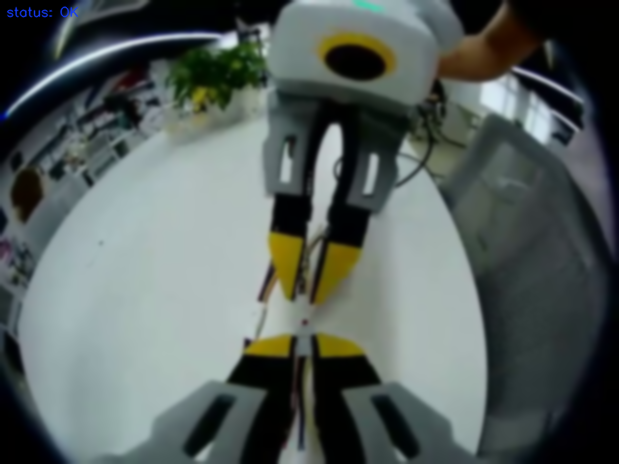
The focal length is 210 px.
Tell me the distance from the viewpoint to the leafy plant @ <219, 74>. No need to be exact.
0.43 m
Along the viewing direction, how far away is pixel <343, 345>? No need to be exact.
0.09 m
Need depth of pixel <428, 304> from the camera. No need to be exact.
0.16 m
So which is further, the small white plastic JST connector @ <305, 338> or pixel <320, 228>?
pixel <320, 228>
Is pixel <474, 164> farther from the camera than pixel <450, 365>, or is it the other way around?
pixel <474, 164>
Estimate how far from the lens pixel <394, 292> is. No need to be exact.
0.17 m
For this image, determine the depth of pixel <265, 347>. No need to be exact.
0.09 m
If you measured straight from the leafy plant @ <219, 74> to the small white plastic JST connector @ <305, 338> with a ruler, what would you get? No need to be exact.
0.70 m
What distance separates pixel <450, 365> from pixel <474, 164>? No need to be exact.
0.29 m
